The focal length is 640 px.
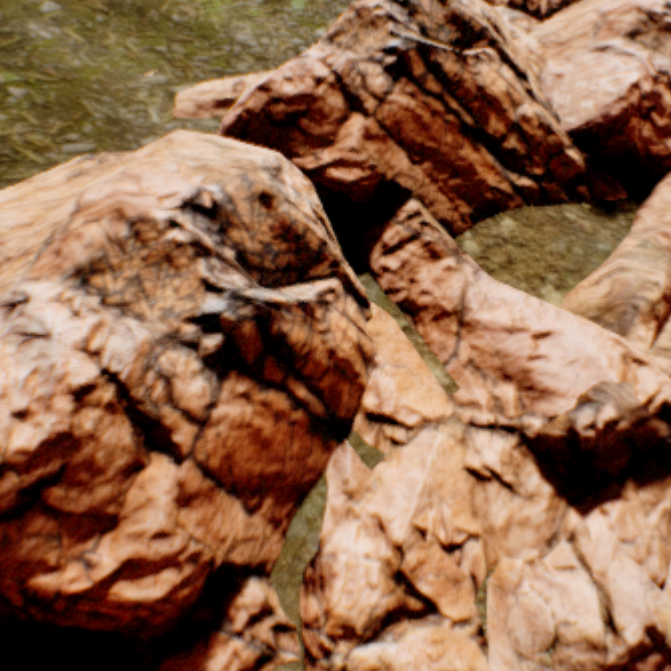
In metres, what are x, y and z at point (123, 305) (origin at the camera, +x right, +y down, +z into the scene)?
(-5.51, -0.96, 18.37)

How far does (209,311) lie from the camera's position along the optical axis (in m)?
18.5

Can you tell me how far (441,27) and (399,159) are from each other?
814 centimetres

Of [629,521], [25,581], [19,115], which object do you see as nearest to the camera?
[25,581]

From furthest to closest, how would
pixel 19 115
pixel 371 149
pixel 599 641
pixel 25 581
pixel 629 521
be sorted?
1. pixel 19 115
2. pixel 371 149
3. pixel 629 521
4. pixel 599 641
5. pixel 25 581

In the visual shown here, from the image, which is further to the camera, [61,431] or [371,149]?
[371,149]

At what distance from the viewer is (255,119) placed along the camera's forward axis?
26324 mm

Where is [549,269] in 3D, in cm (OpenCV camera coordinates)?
(944, -291, 2688)

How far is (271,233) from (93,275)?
545 centimetres

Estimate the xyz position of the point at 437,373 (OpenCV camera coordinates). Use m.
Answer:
(3.90, 1.31, 23.87)

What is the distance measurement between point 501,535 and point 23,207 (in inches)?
768

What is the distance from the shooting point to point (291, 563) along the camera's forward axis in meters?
19.9

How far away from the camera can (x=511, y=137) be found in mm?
28420

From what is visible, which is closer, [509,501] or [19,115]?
[509,501]

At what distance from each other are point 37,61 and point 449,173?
2018 centimetres

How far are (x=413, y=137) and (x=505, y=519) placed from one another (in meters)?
15.9

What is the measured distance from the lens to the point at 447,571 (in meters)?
19.2

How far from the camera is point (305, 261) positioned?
22101 mm

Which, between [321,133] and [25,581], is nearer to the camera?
[25,581]

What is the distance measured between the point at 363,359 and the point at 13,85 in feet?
68.2

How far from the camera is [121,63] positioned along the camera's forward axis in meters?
32.4

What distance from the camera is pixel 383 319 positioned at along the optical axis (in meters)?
25.0

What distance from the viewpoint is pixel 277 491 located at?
65.6 feet
